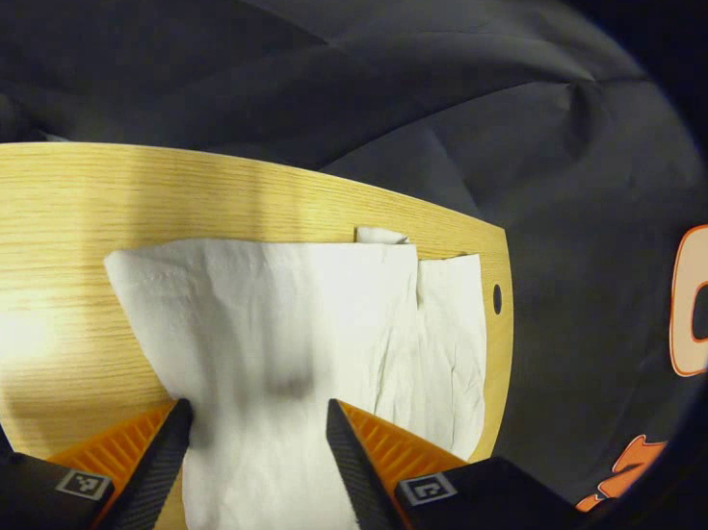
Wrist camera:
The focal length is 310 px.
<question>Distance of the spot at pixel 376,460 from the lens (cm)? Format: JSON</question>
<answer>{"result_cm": 9}</answer>
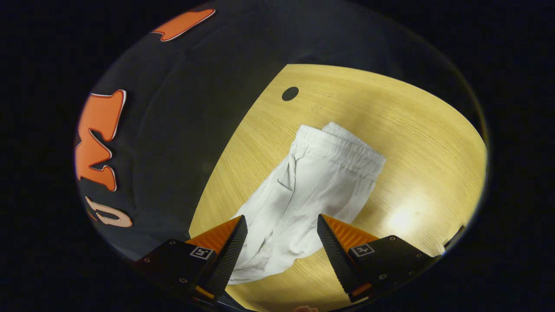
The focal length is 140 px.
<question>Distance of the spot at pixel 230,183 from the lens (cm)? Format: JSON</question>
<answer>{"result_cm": 42}</answer>
